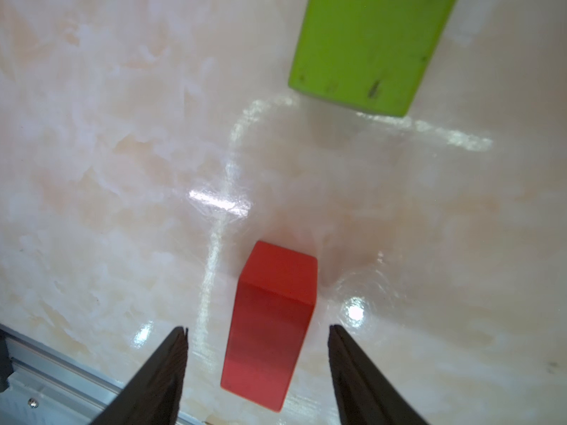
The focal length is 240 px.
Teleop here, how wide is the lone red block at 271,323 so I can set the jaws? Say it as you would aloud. Three centimetres.
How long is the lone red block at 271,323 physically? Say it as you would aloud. Seven centimetres.
